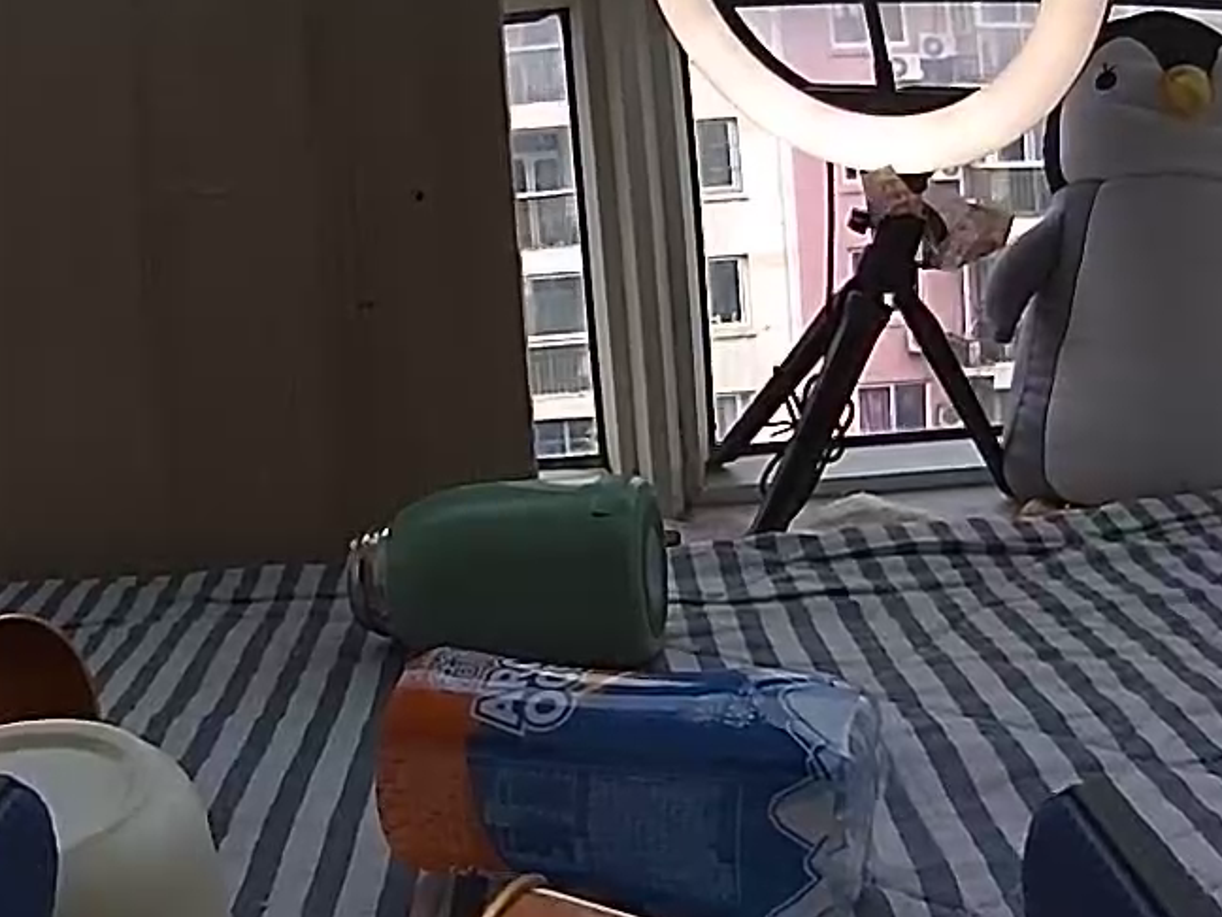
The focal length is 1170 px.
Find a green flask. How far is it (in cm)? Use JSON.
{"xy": [553, 574], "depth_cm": 44.4}
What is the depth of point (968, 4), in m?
0.594
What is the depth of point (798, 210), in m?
0.703
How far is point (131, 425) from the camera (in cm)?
63.0
